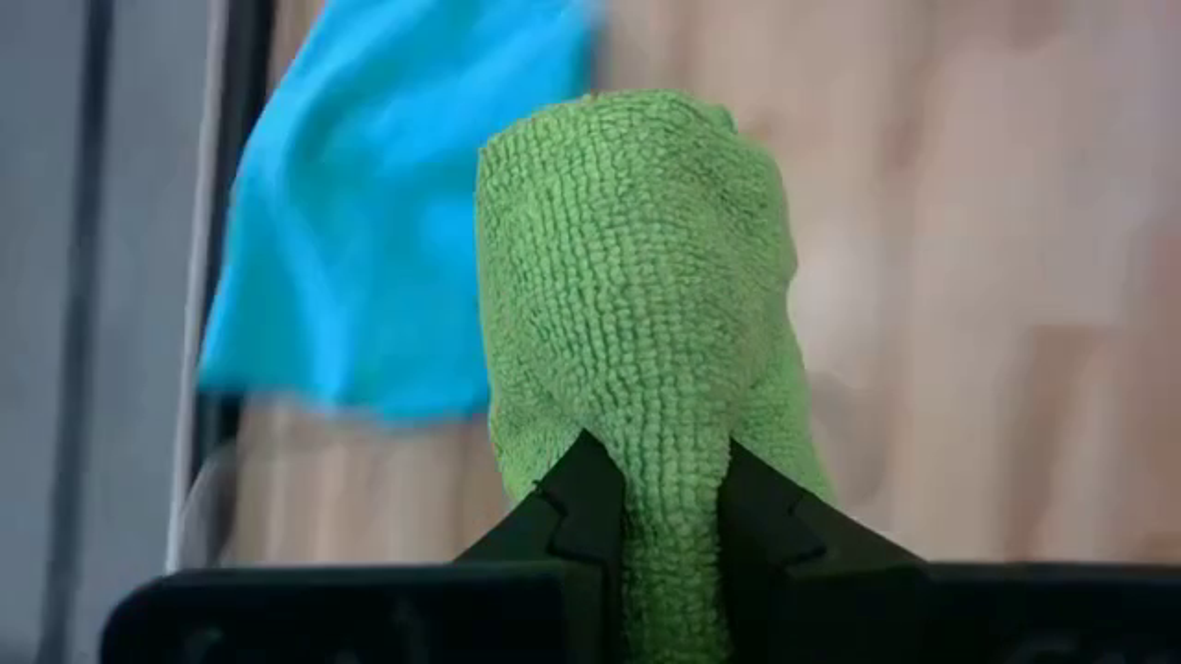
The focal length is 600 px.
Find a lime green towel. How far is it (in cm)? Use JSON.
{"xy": [637, 251], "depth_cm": 8.6}
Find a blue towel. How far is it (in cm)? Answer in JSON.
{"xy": [342, 331], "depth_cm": 30.9}
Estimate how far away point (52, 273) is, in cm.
140.2
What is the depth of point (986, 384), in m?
0.280
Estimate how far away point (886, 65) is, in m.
0.287
